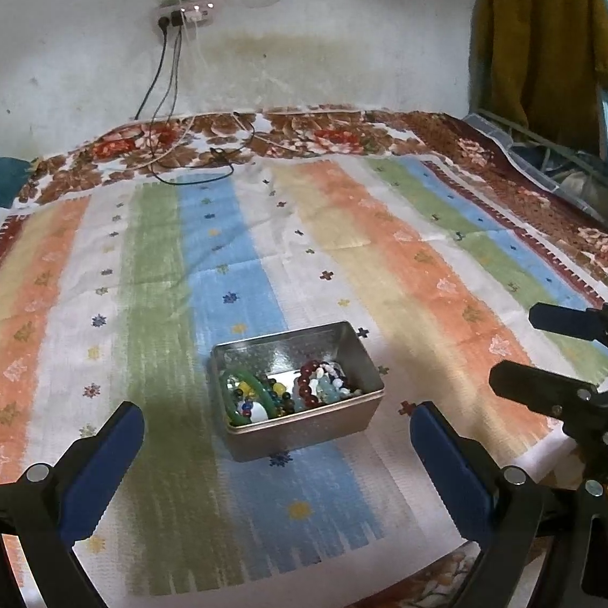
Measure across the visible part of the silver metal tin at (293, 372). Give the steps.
Physical span ≈ 11.2 cm
Edges: (286, 331), (306, 446)
Span in the image = sqrt((306 - 286)^2 + (446 - 331)^2) = 117 px
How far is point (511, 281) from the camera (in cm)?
48.8
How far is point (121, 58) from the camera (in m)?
0.698
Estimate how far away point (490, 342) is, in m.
0.390
